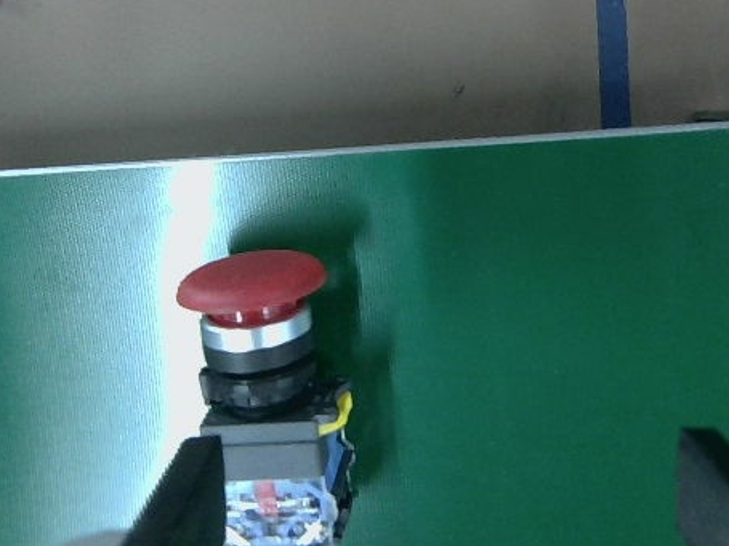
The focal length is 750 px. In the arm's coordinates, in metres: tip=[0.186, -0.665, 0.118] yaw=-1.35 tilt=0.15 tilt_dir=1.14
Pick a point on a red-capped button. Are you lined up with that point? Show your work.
Red-capped button: pixel (253, 289)
Where the gripper would land: (455, 379)
Error right in the picture ≈ -0.050 m
Error up in the picture ≈ 0.030 m
Picture right, in the arm's axes = (cos(yaw), sin(yaw)) = (cos(-1.35), sin(-1.35)) = (0.219, -0.976)
Picture up, in the arm's axes = (-sin(yaw), cos(yaw)) = (0.976, 0.219)
Move = error right × picture right + error up × picture up = -0.050 × (0.219, -0.976) + 0.030 × (0.976, 0.219) = (0.018, 0.055) m
Target = tip + move = (0.186, -0.665) + (0.018, 0.055) = (0.204, -0.610) m
Distance to move = √(0.018² + 0.055²) = 0.058 m
Lined up (within 0.02 m)? 0.058 ≥ 0.02, so no
